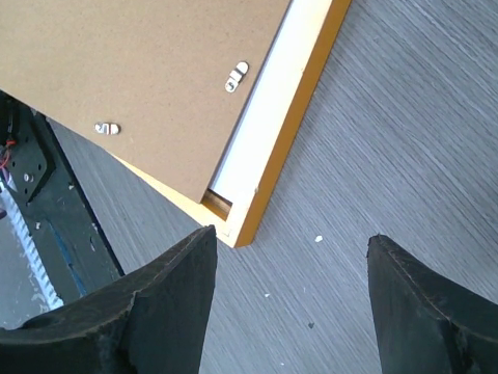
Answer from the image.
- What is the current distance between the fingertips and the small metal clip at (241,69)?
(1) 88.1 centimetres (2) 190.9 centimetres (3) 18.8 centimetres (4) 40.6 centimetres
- 3
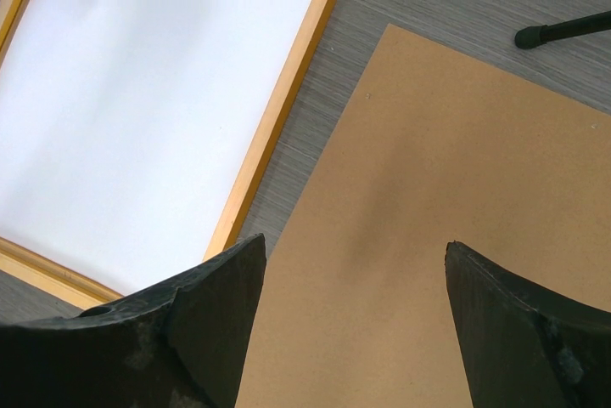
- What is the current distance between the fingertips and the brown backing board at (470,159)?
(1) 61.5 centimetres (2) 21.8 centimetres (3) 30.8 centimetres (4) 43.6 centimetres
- 2
